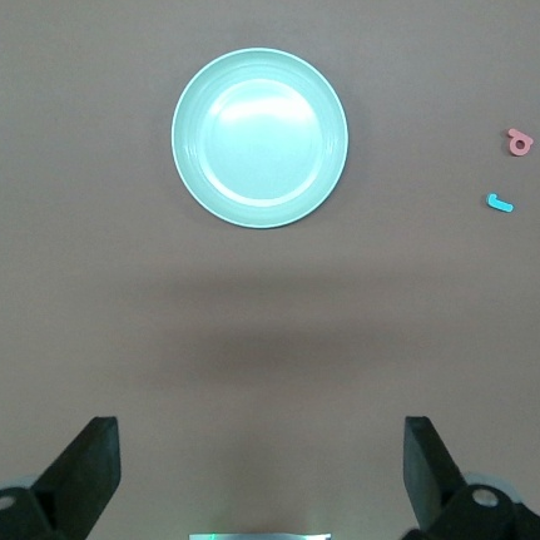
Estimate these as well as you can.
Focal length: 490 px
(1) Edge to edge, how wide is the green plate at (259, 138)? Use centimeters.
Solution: 19.8 cm.
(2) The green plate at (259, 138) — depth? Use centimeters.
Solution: 56.1 cm.
